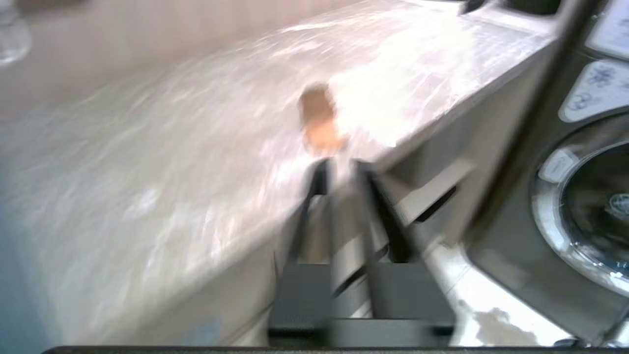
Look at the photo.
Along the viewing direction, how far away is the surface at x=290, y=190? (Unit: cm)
Looks like 39.6cm.
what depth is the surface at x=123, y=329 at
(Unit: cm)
28.4cm from the camera.
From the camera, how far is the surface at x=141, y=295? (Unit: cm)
The camera is 30.1cm from the surface at x=141, y=295.
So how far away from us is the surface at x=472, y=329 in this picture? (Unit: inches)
43.5in from the camera.
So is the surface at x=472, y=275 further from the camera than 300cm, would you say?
no
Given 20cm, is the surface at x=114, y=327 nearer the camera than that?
no
